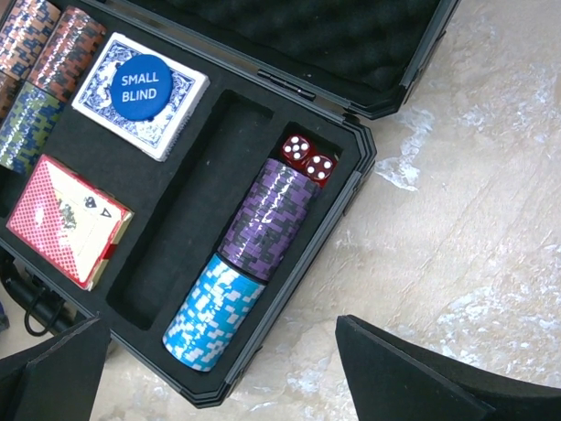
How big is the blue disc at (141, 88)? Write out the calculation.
Physical span ≈ 4.8 cm
Edges: (141, 55), (141, 120)
Span in the image = 120 - 55 = 65 px
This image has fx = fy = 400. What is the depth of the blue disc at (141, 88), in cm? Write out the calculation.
Distance from the camera = focal length · physical span / span in the image = 400 · 4.8 / 65 = 29.5 cm
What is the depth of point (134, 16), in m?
0.300
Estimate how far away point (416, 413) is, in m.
0.084
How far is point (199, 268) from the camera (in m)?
0.264
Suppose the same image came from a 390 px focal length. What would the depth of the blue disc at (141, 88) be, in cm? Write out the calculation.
Distance from the camera = focal length · physical span / span in the image = 390 · 4.8 / 65 = 28.8 cm
